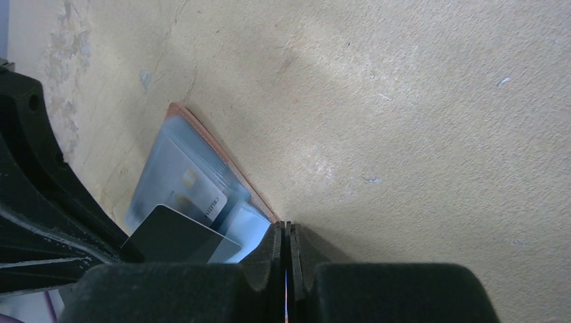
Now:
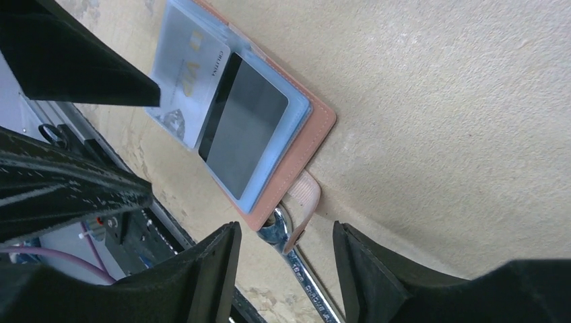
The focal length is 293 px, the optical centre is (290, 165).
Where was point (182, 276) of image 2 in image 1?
on the gripper
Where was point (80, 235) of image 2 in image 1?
hidden
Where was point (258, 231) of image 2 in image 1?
out of view
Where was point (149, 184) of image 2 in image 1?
moved
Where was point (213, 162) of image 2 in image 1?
hidden
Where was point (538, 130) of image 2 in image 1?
out of view
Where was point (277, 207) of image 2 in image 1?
out of view
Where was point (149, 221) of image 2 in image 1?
hidden
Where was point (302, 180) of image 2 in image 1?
out of view
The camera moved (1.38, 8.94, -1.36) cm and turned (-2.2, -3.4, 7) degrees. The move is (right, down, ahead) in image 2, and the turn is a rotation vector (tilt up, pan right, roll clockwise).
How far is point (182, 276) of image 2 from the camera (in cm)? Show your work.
In image 1: it moves with the camera, so can't triangulate
Depth ≈ 7.6 cm
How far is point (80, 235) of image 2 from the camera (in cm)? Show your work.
In image 1: hidden, so can't triangulate
Depth ≈ 45.2 cm
